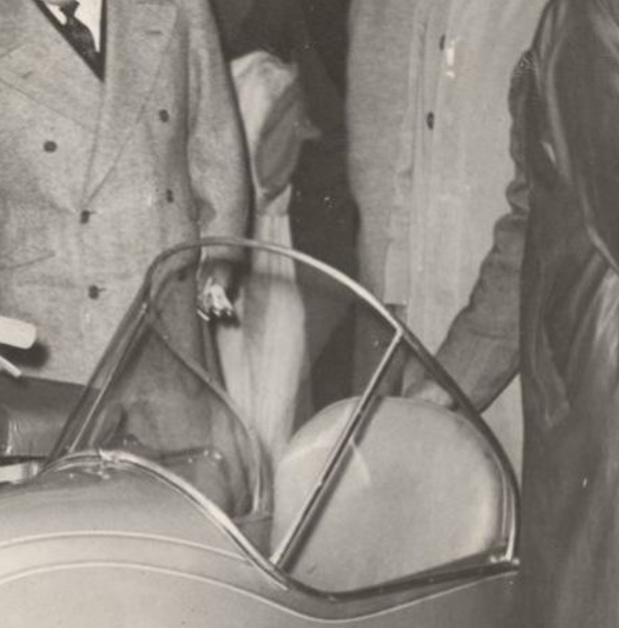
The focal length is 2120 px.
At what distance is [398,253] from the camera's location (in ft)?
12.7

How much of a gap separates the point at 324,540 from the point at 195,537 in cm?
49

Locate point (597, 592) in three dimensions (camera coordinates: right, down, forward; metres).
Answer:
(0.34, 0.33, 2.49)

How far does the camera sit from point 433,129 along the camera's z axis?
147 inches

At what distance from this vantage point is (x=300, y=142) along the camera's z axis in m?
4.35

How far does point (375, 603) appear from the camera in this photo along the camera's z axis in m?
2.88

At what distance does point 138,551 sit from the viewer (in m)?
2.58

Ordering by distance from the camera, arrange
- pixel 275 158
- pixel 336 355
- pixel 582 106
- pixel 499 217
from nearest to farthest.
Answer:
pixel 582 106 → pixel 336 355 → pixel 499 217 → pixel 275 158

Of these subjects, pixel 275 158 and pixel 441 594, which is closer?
pixel 441 594

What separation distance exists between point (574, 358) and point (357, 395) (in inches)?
20.9

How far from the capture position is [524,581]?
261 centimetres

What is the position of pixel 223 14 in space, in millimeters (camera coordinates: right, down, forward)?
(-181, -627, 4454)

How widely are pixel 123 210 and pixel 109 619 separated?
4.74 feet

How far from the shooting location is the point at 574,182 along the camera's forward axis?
8.06 feet

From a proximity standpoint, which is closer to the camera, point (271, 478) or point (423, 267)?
point (271, 478)

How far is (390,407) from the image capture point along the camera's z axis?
314cm

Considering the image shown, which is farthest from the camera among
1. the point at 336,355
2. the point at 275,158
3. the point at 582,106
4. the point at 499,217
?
the point at 275,158

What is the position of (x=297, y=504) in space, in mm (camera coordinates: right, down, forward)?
(-16, 259, 2888)

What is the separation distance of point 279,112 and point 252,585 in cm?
186

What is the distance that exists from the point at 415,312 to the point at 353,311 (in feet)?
2.95

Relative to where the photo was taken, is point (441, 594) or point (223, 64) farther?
point (223, 64)

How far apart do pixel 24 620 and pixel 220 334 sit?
0.53 meters

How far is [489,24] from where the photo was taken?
3.65m
